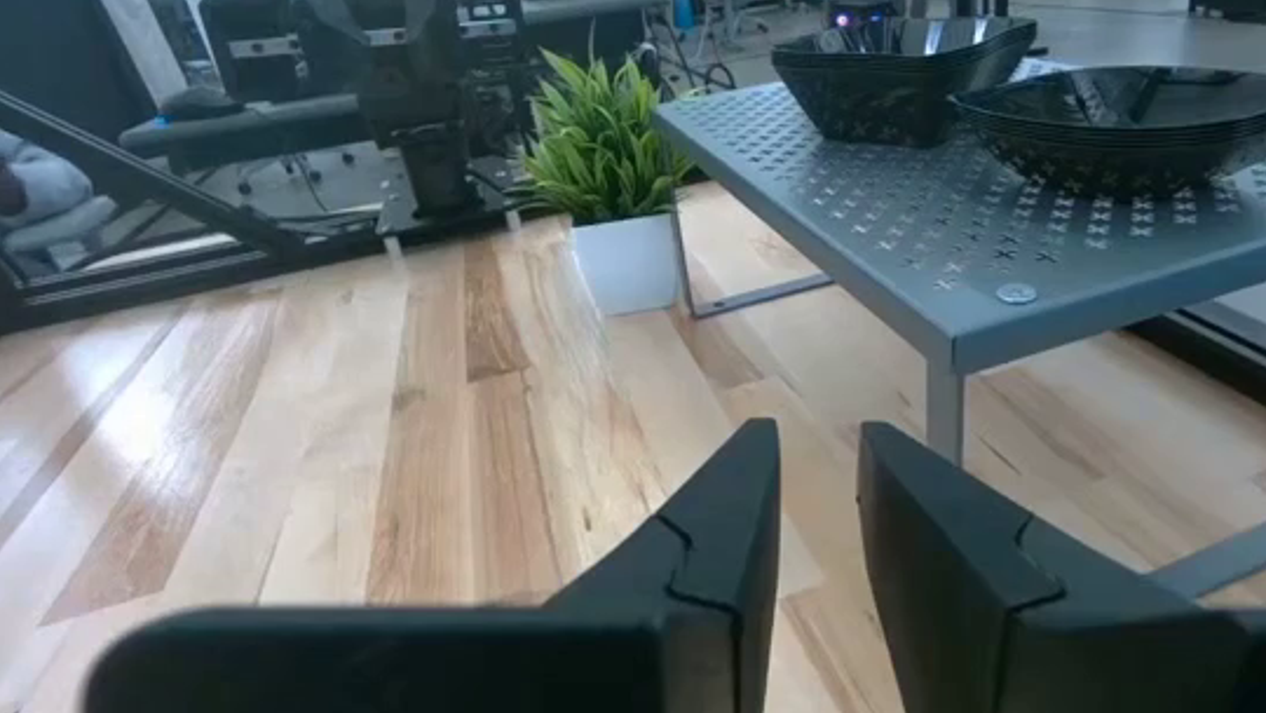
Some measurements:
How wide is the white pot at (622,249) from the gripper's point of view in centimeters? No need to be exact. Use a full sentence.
To fit around the white pot at (622,249), the fingers should spread 6 cm.

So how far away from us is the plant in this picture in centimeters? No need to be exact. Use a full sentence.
Relative to the camera, the plant sits at a depth of 47 cm.

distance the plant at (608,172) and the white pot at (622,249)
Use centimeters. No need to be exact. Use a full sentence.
The real-world distance between the plant at (608,172) and the white pot at (622,249) is approximately 5 cm.

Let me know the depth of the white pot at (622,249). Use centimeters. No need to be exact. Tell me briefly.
The depth of the white pot at (622,249) is 49 cm.

